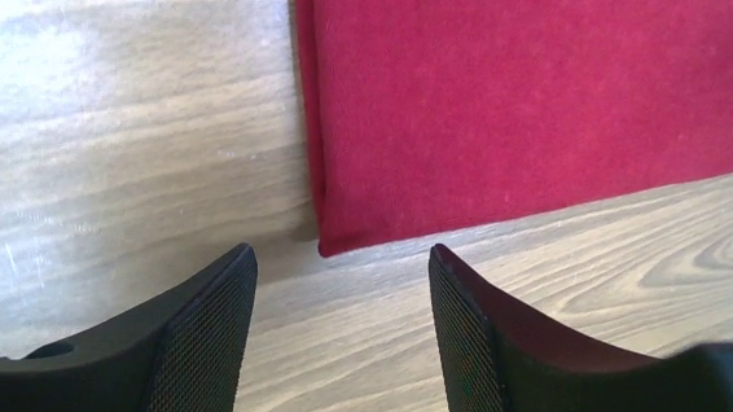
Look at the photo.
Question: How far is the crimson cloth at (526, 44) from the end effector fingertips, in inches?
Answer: Approximately 4.0 inches.

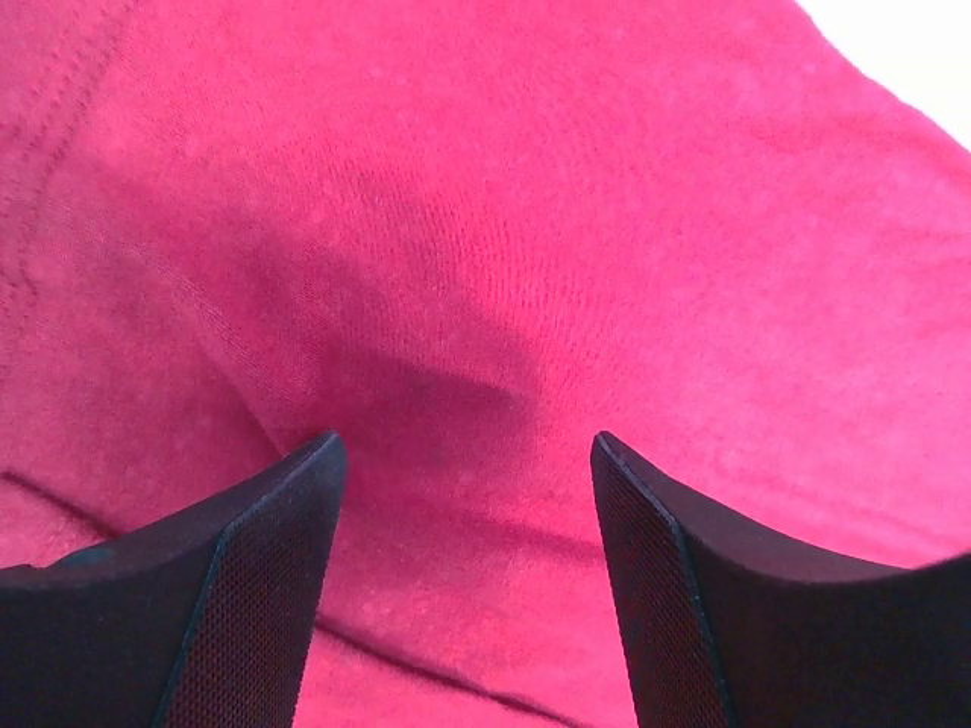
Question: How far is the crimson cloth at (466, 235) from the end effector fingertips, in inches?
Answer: Approximately 2.1 inches.

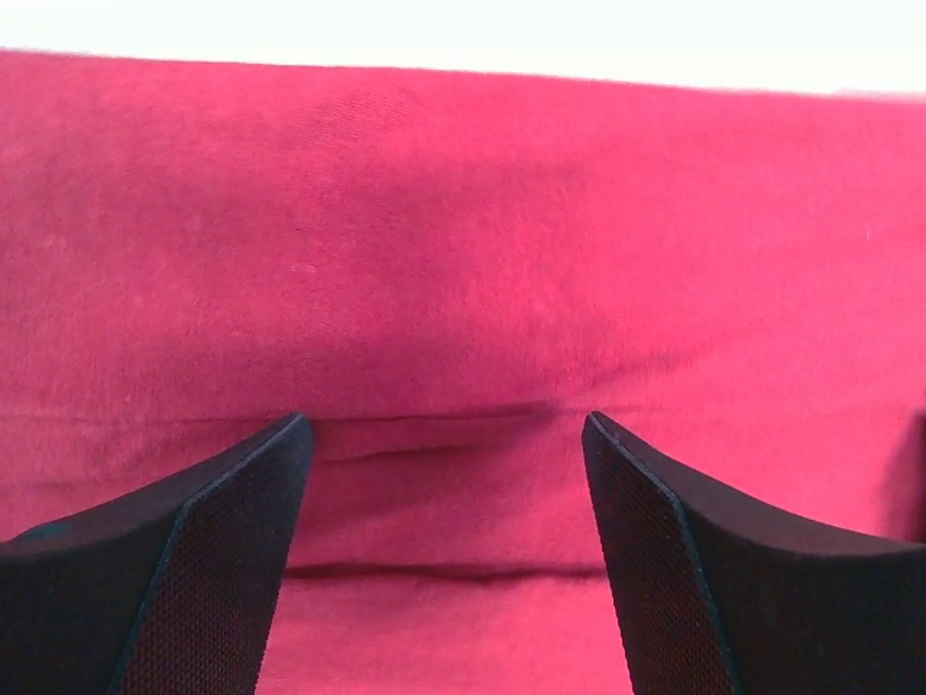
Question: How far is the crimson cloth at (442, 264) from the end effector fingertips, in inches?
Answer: Approximately 1.7 inches.

